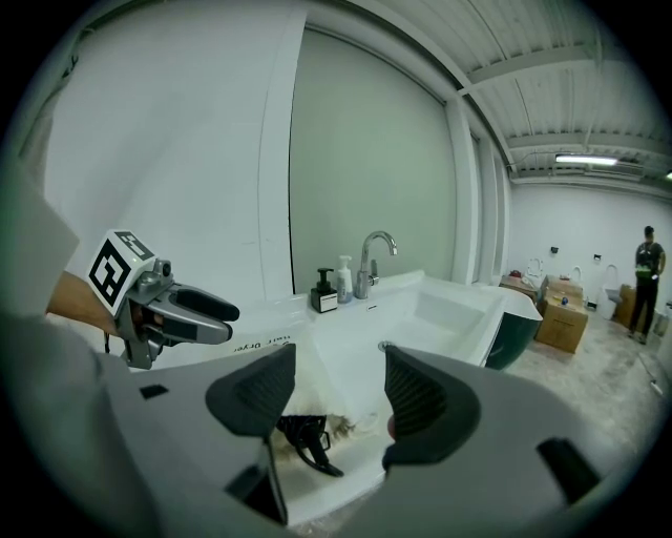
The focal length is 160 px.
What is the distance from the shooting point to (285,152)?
452 mm

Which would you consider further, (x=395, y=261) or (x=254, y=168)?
(x=395, y=261)

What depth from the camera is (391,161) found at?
0.844m

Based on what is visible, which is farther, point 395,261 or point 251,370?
point 395,261

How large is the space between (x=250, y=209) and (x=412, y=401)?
555mm

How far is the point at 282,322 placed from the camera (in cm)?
47.8

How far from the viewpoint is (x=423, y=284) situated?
803mm

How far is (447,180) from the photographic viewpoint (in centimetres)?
120.1

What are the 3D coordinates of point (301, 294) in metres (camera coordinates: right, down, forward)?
(-0.132, 0.095, 0.566)

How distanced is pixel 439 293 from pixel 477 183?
152.0cm

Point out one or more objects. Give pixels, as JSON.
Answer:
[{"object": "person", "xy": [644, 276]}]

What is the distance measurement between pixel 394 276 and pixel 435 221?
2.484ft

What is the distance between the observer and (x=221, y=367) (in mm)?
50

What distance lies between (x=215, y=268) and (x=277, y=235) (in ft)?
0.738

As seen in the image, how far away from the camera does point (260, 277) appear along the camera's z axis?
496 millimetres

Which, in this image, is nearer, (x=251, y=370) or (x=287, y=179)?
(x=251, y=370)

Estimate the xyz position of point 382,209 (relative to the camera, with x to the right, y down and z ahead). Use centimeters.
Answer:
(25.5, -33.9, 86.3)

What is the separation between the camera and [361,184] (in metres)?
0.770
